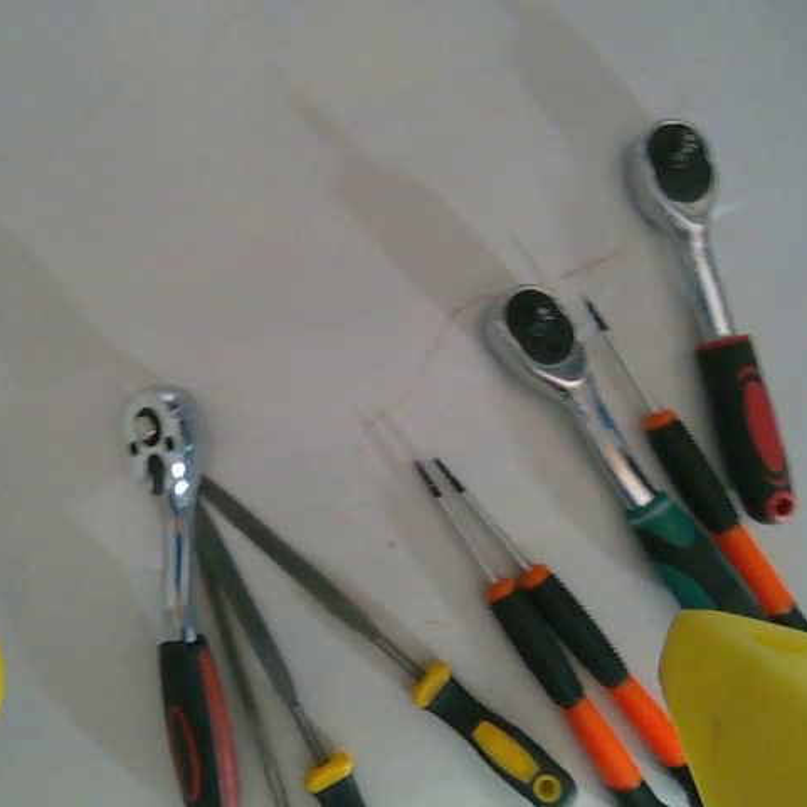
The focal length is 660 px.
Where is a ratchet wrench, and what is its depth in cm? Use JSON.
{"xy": [671, 168], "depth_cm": 23.8}
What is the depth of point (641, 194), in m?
0.24
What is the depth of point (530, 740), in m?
0.22
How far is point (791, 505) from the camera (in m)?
0.23
